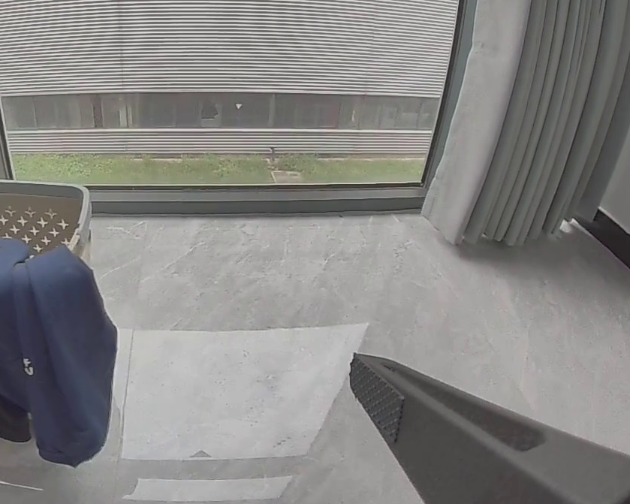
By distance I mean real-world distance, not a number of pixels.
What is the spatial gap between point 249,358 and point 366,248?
521 mm

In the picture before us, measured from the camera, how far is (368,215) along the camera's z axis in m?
1.321

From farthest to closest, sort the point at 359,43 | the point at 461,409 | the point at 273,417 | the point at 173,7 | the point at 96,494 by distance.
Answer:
the point at 359,43 > the point at 173,7 > the point at 273,417 > the point at 96,494 > the point at 461,409

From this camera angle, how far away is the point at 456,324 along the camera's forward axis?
988 mm

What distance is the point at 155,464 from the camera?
0.576m

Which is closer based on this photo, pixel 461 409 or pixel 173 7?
pixel 461 409

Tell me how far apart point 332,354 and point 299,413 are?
0.160 meters

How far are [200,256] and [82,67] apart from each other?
0.623 metres

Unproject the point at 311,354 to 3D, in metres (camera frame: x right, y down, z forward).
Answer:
(0.000, 0.211, 0.838)

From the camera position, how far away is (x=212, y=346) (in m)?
0.794

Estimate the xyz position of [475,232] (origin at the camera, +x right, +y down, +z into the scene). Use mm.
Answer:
(482, -44, 1215)

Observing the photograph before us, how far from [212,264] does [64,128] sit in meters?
0.598

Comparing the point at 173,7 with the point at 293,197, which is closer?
the point at 173,7

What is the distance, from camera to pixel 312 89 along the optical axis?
1121 millimetres

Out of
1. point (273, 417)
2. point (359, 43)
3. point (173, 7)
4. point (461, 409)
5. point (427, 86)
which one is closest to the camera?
point (461, 409)

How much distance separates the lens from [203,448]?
2.049ft

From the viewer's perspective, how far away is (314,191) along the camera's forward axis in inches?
51.21

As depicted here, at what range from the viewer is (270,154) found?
1.211 metres

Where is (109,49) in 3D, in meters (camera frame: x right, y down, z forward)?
(-0.522, -0.539, 0.841)

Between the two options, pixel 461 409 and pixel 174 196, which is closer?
pixel 461 409

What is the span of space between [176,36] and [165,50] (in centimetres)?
5.1

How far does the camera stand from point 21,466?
0.485 metres

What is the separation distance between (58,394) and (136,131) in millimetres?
848
